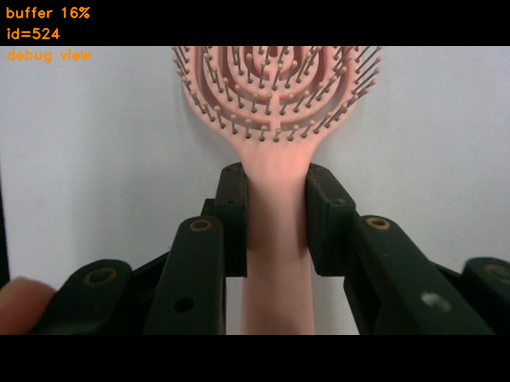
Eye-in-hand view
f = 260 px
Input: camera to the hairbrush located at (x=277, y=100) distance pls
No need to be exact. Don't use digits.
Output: Four inches.
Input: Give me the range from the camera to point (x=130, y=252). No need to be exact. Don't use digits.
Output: Four inches.
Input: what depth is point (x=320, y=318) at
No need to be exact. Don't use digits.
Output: Four inches.
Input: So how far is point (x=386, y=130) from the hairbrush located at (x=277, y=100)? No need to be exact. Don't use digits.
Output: Two inches.
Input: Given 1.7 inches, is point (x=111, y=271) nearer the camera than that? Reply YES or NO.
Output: NO.
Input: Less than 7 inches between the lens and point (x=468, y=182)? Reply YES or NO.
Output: YES.
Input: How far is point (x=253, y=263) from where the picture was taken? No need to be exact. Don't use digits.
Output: Four inches.
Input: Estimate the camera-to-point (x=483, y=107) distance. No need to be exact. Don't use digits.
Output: Four inches.
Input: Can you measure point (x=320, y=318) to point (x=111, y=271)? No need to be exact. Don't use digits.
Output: Three inches.
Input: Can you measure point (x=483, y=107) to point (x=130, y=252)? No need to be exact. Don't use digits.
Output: Six inches.
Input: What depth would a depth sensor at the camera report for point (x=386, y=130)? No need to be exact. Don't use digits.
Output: Four inches.
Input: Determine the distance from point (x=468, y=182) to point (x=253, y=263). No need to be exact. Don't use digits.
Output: Four inches.
